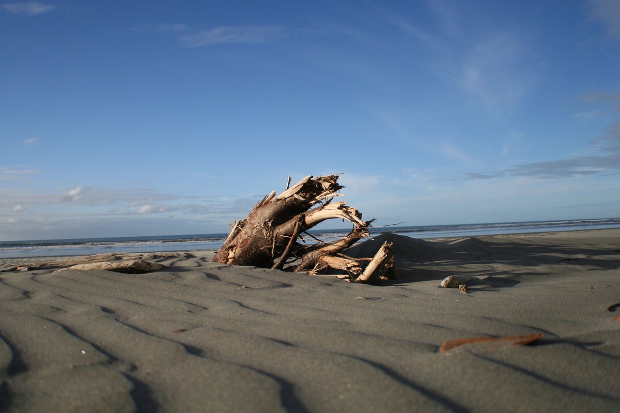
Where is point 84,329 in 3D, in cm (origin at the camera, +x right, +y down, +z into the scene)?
(-126, 69, 213)

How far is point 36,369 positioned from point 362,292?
2.42 m

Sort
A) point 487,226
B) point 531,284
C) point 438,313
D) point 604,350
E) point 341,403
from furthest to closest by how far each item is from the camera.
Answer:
1. point 487,226
2. point 531,284
3. point 438,313
4. point 604,350
5. point 341,403

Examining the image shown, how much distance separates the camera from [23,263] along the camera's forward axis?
7895 mm

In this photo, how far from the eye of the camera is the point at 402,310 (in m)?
2.53

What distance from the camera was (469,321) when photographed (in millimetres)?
2170

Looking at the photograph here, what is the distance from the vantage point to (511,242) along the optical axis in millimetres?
7867

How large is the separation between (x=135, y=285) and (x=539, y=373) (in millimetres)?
3152

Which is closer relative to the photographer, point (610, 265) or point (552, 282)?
point (552, 282)

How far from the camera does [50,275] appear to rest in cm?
389

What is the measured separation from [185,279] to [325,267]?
1641 millimetres

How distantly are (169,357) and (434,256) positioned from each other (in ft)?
16.9

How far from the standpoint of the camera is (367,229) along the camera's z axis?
424cm

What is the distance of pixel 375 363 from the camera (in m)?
1.53

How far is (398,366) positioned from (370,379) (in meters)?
0.17

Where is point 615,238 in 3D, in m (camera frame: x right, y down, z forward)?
(7.81, 0.82, 9.73)

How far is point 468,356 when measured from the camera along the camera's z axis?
1562 millimetres

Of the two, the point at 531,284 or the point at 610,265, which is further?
the point at 610,265

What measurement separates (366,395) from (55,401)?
3.54 ft

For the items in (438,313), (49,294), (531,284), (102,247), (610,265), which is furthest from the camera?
(102,247)

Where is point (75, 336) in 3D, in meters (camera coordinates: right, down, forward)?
(-1.23, 0.68, 2.01)

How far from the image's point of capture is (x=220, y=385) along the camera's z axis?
139 cm
